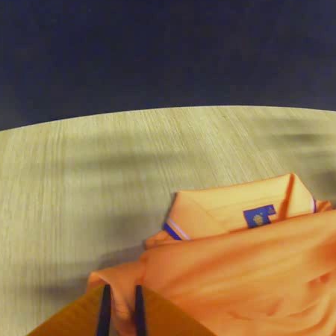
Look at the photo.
(1) Not the pixel distance, the real one: how far is pixel 62,334 from the pale wood-grain table at 32,216?
Solution: 166 mm
(2) Say which is more distant from the camera: pixel 290,212 or pixel 62,334.
Solution: Pixel 290,212
(3) What's the distance to the pale wood-grain table at 32,216 from the camera position?
Solution: 205 mm
(4) How far off is pixel 236,137 from whoever took this picture?
Solution: 303 mm
(5) Give me the direct distance from pixel 236,137 to pixel 260,323.
Solution: 241 mm
(6) Can you tell how far pixel 210,245 is from the camera?
Solution: 186 mm
